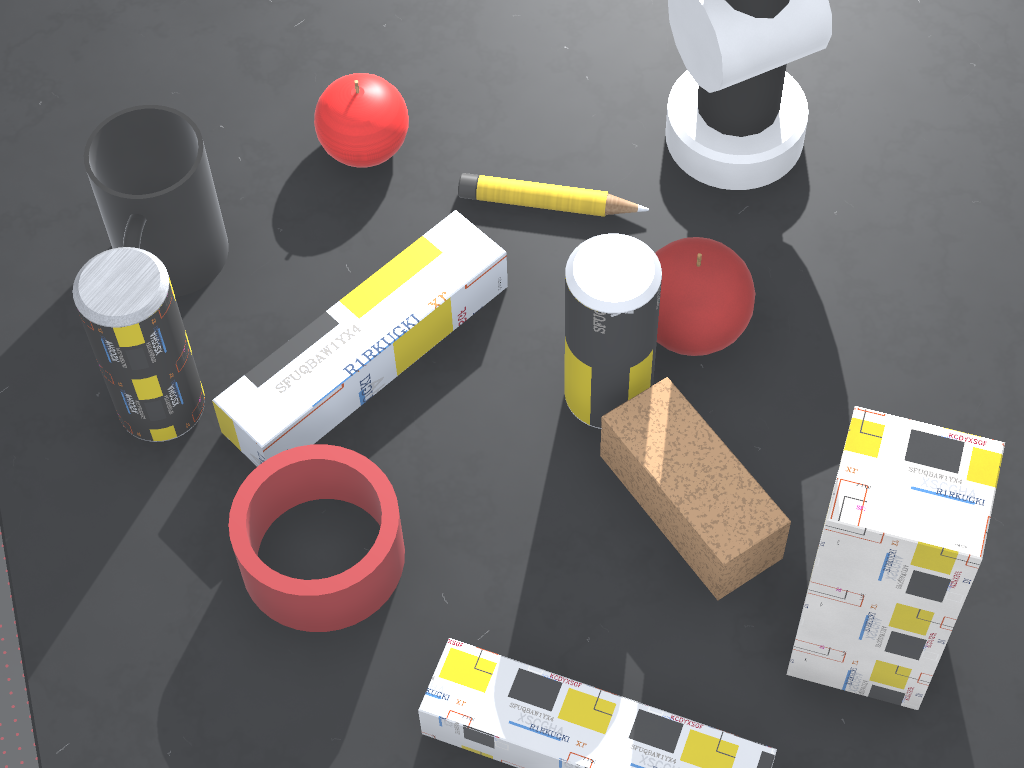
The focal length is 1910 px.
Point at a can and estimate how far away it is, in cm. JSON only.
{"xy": [140, 342], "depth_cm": 105.5}
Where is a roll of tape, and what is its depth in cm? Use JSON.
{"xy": [299, 486], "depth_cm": 110.9}
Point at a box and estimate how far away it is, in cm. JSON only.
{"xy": [363, 341], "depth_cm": 113.9}
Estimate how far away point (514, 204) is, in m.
1.232
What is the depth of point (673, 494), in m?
1.071
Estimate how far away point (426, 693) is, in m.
1.024
